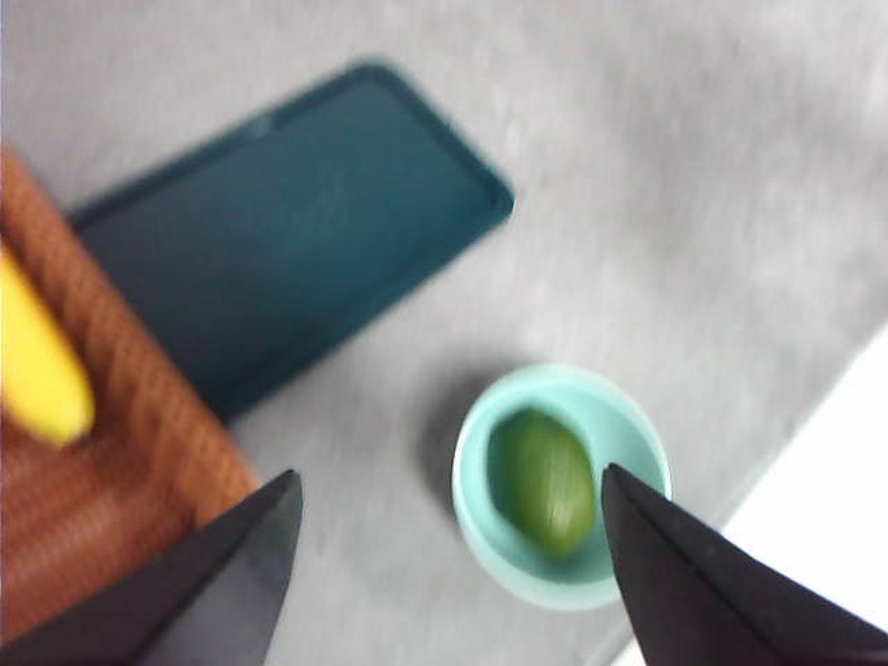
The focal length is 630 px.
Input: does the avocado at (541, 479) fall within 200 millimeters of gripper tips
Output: Nope
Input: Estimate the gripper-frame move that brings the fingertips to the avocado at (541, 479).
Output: 47 millimeters to the right, 127 millimeters down and 193 millimeters forward
